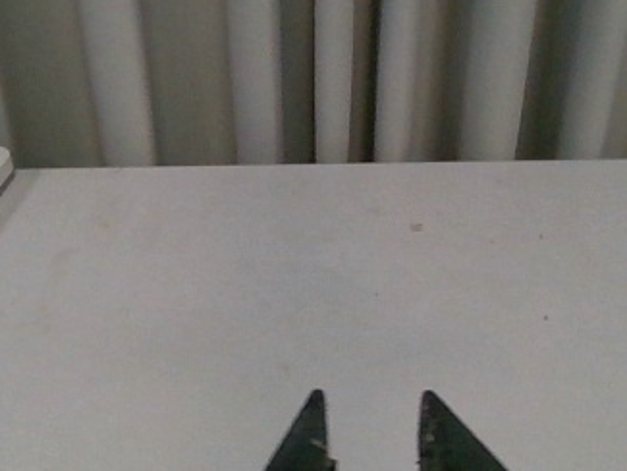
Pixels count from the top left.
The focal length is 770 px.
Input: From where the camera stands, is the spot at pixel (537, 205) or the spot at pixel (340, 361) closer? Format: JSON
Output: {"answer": "spot at pixel (340, 361)"}
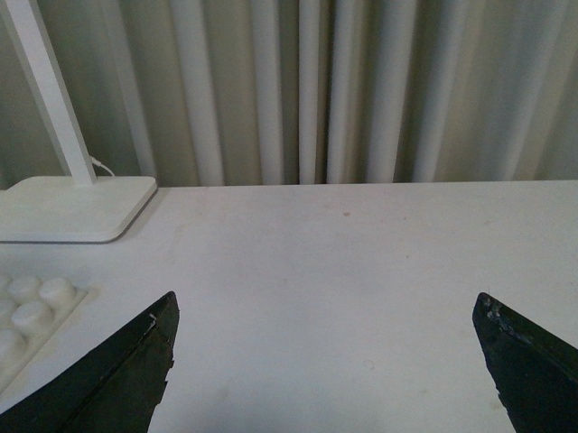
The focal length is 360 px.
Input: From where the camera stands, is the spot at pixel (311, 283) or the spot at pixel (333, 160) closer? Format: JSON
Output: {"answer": "spot at pixel (311, 283)"}
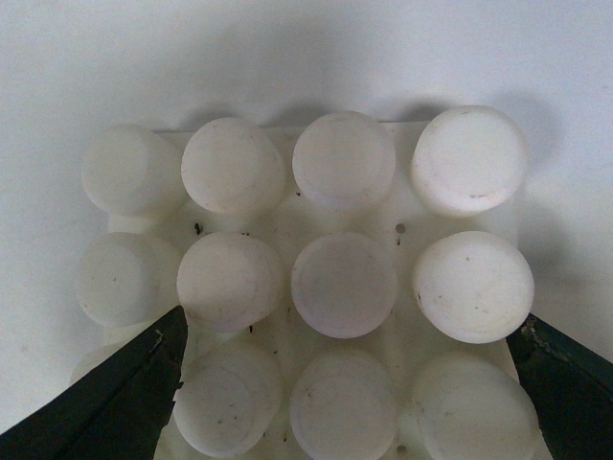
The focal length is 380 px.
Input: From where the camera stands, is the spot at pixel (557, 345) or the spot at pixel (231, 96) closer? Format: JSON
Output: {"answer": "spot at pixel (557, 345)"}
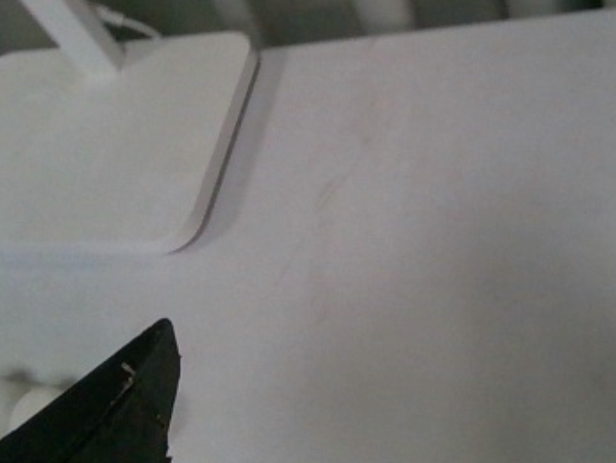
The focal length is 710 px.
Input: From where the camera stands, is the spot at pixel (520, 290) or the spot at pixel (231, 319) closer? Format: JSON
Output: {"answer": "spot at pixel (520, 290)"}
